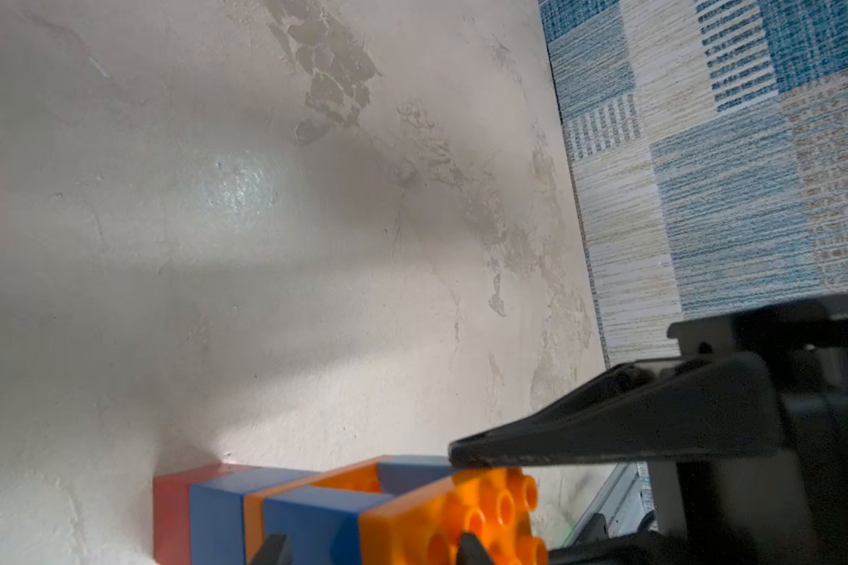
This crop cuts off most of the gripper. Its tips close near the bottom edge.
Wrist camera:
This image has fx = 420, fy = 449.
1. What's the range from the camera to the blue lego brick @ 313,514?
Approximately 10 centimetres.
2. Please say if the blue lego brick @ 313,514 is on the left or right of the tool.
Left.
